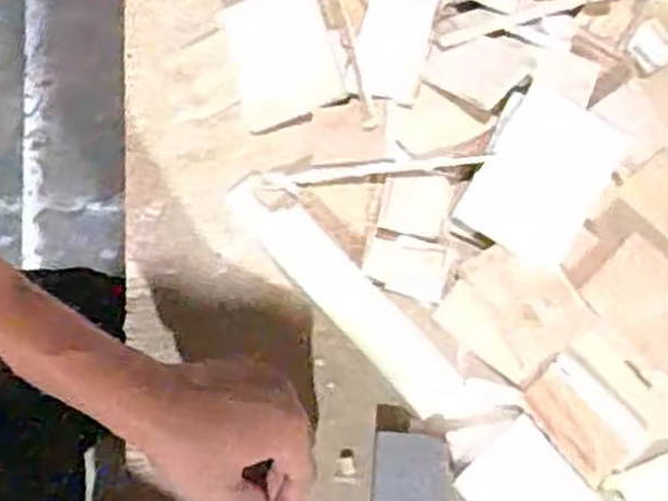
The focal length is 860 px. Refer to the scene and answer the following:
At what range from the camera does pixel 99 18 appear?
5.018 ft

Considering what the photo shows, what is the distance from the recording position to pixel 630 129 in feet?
2.058

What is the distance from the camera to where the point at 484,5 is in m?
0.621

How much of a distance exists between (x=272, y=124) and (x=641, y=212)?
0.911 ft

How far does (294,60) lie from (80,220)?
0.865 meters

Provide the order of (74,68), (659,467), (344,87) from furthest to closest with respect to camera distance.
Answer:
(74,68), (344,87), (659,467)

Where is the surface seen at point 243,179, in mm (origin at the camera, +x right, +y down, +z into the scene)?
(-67, -52, 635)

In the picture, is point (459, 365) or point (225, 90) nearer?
point (459, 365)

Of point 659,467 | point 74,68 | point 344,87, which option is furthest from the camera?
point 74,68

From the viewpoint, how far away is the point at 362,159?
2.042 ft

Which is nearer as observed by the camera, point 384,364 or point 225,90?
point 384,364

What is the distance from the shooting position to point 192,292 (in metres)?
0.619

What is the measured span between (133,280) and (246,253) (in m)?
0.084

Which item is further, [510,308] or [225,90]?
[225,90]

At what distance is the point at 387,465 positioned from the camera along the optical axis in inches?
22.59

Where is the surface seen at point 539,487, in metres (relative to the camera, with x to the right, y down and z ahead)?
(0.134, 0.155, 0.559)

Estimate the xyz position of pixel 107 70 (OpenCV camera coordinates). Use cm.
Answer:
(-39.3, -31.2, 149.8)

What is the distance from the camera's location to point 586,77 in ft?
2.036

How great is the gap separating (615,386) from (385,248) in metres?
0.182

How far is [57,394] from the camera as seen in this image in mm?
455

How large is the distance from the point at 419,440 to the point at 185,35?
1.165ft

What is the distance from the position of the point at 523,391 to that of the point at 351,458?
4.89 inches

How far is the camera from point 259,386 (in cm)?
51.9
